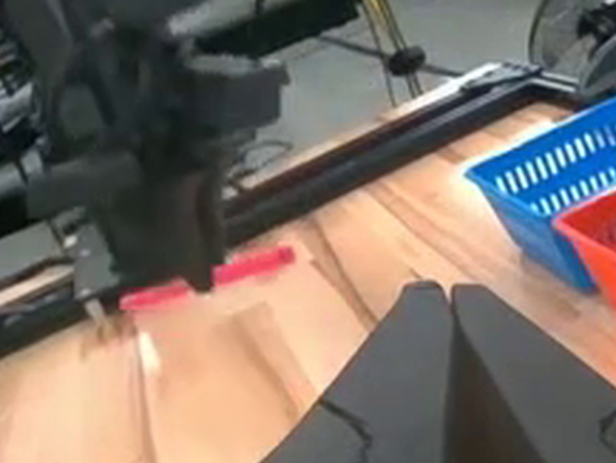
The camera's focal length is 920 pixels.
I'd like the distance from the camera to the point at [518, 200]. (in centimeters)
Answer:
49.7cm
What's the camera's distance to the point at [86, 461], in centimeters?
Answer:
54.6cm
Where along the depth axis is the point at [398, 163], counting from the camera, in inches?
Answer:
31.4in
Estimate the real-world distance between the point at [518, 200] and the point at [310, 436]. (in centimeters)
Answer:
44.4cm
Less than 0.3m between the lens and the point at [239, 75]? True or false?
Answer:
false
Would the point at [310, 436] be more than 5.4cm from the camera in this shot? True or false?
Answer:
true
